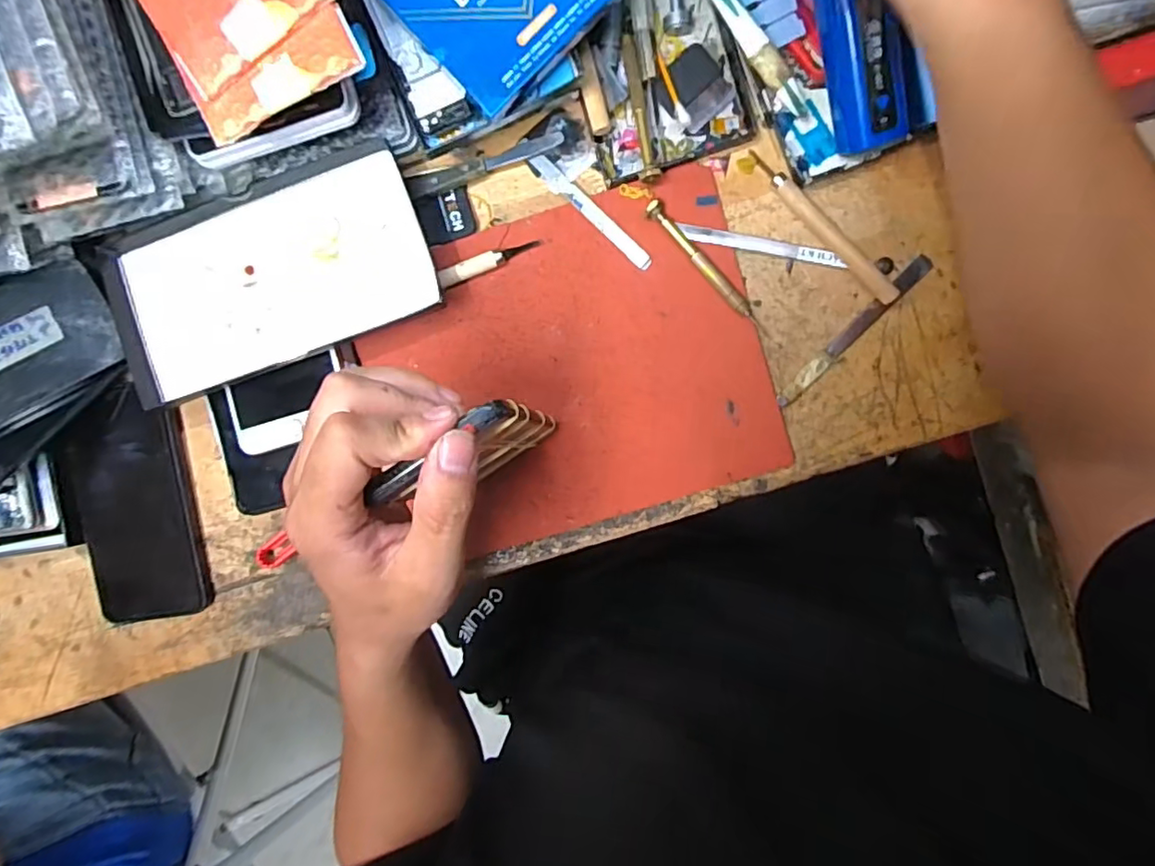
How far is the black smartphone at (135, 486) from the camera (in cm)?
41.4
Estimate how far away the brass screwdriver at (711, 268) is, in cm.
37.7
